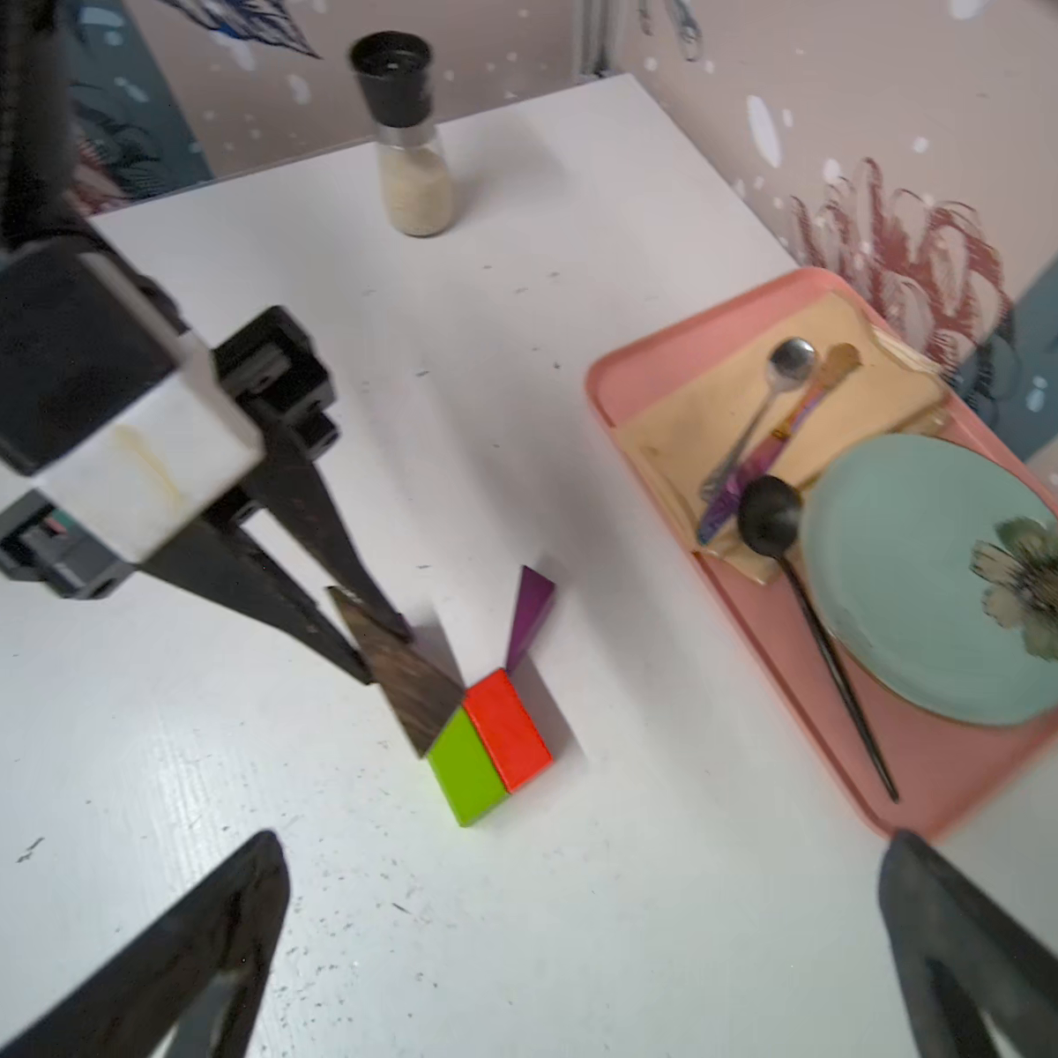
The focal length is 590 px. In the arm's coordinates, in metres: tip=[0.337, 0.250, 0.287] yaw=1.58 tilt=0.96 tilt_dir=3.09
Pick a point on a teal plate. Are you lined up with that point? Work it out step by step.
Teal plate: at (921, 587)
Spot straight below the gripper: (541, 862)
Offset right in the picture ≈ 0.254 m
Offset up in the picture ≈ 0.160 m
Picture right, in the arm's axes = (cos(yaw), sin(yaw)) = (cos(1.58), sin(1.58)) = (-0.009, 1.000)
Picture up, in the arm's axes = (-sin(yaw), cos(yaw)) = (-1.000, -0.009)
Move = offset right * picture right + offset up * picture up = 0.254 * (-0.009, 1.000) + 0.160 * (-1.000, -0.009) = (-0.162, 0.253) m
New position = tip + move = (0.337, 0.250) + (-0.162, 0.253) = (0.175, 0.503) m
Distance to move = sqrt((-0.162)^2 + 0.253^2) = 0.300 m
Lined up (within 0.02 m)? 0.300 >= 0.02, so no
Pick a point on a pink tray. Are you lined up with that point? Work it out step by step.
Pink tray: at (795, 642)
Spot straight below the gripper: (541, 862)
Offset right in the picture ≈ 0.164 m
Offset up in the picture ≈ 0.123 m
Picture right, in the arm's axes = (cos(yaw), sin(yaw)) = (cos(1.58), sin(1.58)) = (-0.009, 1.000)
Picture up, in the arm's axes = (-sin(yaw), cos(yaw)) = (-1.000, -0.009)
Move = offset right * picture right + offset up * picture up = 0.164 * (-0.009, 1.000) + 0.123 * (-1.000, -0.009) = (-0.124, 0.163) m
New position = tip + move = (0.337, 0.250) + (-0.124, 0.163) = (0.213, 0.413) m
Distance to move = sqrt((-0.124)^2 + 0.163^2) = 0.205 m
Lined up (within 0.02 m)? 0.205 >= 0.02, so no
